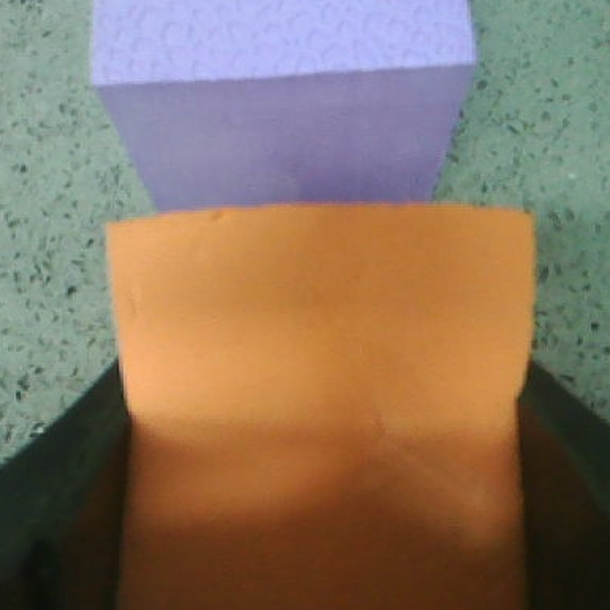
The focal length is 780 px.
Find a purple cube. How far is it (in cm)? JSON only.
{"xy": [284, 53], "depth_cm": 12.1}
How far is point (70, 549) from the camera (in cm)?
7.8
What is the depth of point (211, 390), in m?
0.096
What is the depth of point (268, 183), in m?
0.156
